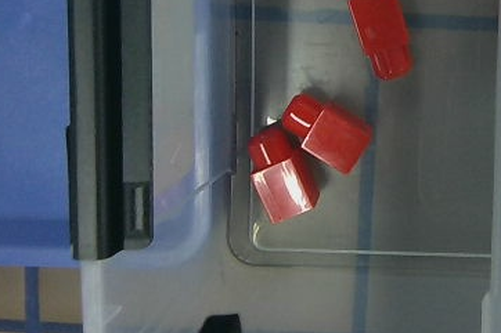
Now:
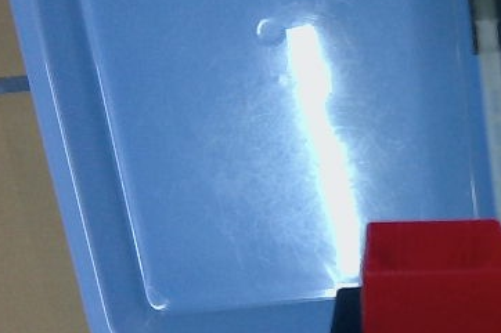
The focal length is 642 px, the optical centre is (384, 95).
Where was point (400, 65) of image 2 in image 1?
hidden
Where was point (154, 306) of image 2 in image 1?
out of view
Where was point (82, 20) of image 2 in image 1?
out of view
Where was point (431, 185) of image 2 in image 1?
hidden
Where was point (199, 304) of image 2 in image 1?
out of view
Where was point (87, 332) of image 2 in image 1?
out of view
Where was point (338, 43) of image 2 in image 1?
out of view
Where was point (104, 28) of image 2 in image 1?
out of view
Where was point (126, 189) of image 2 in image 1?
out of view
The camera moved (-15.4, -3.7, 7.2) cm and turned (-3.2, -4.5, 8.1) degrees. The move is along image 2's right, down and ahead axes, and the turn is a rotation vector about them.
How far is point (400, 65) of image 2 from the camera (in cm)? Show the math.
Same point in image 1: hidden, so can't triangulate
Depth by eye ≈ 37.1 cm
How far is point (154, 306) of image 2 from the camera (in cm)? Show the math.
Same point in image 1: out of view, so can't triangulate
Depth by eye ≈ 40.6 cm
